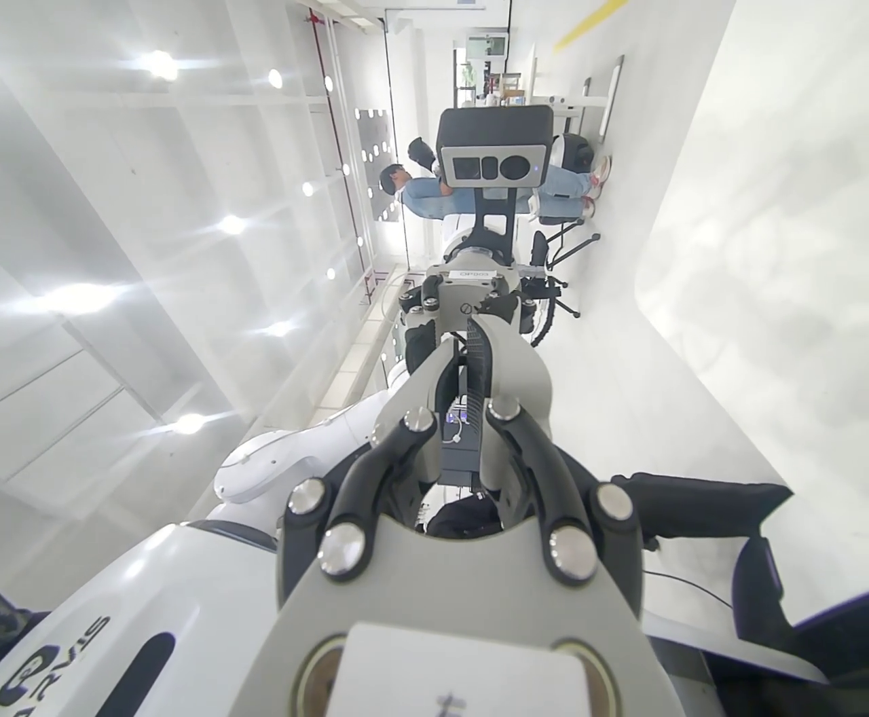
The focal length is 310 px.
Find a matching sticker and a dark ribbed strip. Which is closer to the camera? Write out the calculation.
Matching sticker: at (468, 677), depth ≈ 4.3 cm
Dark ribbed strip: at (477, 379), depth ≈ 11.7 cm
Comparison: 4.3 < 11.7
Answer: matching sticker
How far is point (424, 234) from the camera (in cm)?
672.2
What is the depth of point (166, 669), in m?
0.247
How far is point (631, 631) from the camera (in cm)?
4.7
